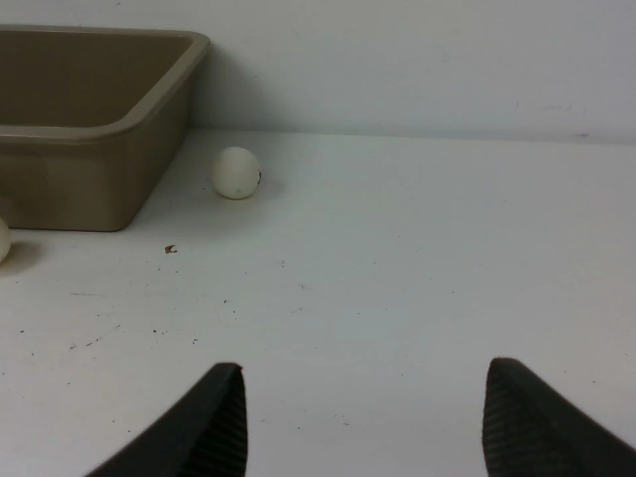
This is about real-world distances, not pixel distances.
range pixel (538, 346) to pixel (594, 334) ... 37 millimetres
pixel (143, 379) depth ... 322 millimetres
range to pixel (594, 334) ... 343 millimetres
pixel (378, 397) camera range ... 307 millimetres
sensor-to-pixel (128, 322) distance ... 360 millimetres
viewer distance to pixel (538, 346) ... 335 millimetres
